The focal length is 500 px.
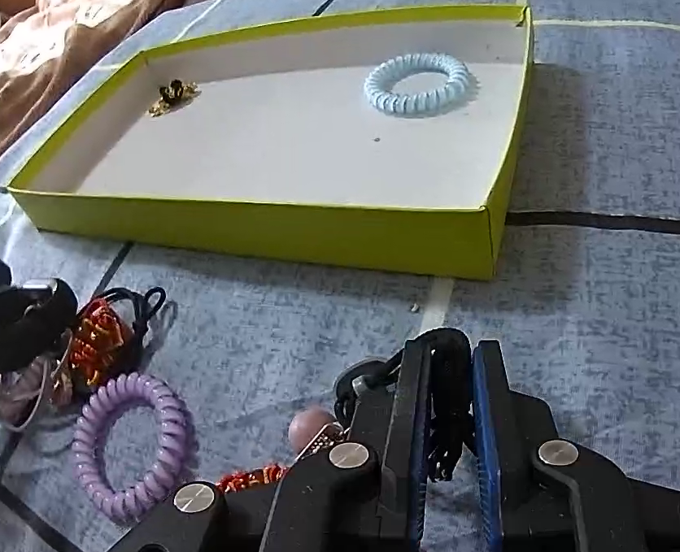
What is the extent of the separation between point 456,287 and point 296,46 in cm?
19.6

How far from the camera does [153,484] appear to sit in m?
0.14

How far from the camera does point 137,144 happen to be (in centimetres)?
29.4

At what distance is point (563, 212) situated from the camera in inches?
6.51

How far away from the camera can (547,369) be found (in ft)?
0.44

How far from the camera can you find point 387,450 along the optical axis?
0.259 ft

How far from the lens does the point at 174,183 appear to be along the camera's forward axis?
0.25 metres

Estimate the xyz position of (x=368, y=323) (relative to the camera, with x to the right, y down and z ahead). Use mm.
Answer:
(9, 16, 164)

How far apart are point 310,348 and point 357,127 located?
4.57 inches

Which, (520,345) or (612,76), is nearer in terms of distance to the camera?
(520,345)

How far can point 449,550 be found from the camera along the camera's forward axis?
11.2 centimetres

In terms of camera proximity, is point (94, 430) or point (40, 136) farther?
point (40, 136)

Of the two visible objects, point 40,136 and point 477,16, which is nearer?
point 477,16

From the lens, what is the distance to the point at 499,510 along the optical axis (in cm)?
6.5

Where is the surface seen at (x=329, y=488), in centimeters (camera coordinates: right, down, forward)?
(-0.3, 3.2, 7.0)

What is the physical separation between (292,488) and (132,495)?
0.10m

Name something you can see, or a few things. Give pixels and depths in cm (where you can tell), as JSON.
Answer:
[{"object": "purple coil band", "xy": [141, 388]}, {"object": "light-blue coil band", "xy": [418, 83]}, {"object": "yellow-green tray", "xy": [255, 223], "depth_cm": 17.5}]

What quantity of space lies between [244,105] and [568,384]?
9.19 inches
